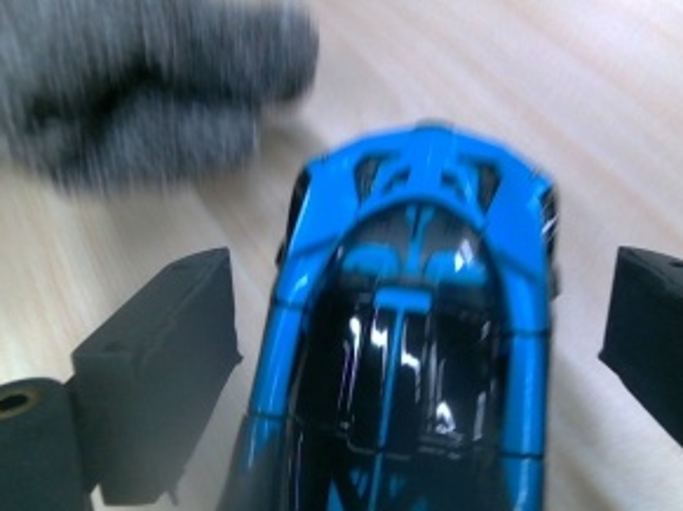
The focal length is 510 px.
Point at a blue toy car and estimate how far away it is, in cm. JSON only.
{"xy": [393, 427], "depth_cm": 9.2}
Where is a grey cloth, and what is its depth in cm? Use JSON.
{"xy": [113, 69], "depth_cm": 11.9}
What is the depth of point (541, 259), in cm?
11.4
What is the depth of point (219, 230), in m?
0.158
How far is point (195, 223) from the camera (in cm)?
16.0
